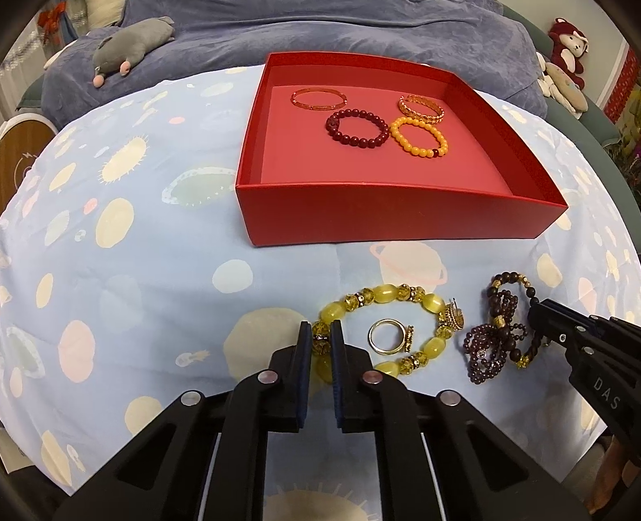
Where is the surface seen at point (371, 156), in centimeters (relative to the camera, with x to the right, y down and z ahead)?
(4.2, -8.6, 19.4)

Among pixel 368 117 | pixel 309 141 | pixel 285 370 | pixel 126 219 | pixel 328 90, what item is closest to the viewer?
pixel 285 370

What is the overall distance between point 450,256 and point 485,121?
7.49 inches

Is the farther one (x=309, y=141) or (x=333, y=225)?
(x=309, y=141)

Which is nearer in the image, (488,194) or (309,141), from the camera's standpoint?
(488,194)

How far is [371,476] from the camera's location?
9.1cm

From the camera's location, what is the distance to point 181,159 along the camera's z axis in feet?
0.606

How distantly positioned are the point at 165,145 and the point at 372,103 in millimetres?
226

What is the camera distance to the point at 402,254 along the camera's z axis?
15.0 centimetres

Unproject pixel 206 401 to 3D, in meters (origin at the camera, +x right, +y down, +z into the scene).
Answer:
(-0.036, 0.044, 0.065)

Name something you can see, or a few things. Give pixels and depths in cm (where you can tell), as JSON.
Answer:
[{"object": "blue-covered sofa", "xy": [319, 28]}, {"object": "yellow bead bracelet", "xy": [434, 348]}, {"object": "grey plush toy", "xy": [130, 45]}, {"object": "purple bead string", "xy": [502, 329]}, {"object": "red box", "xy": [401, 213], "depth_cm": 12.9}]

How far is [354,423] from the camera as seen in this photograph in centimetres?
6.3

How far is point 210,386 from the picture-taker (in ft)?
0.357

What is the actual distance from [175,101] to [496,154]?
39.3cm

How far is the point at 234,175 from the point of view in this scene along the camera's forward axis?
0.578 feet

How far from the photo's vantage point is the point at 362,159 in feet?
0.627

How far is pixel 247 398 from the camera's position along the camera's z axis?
65mm
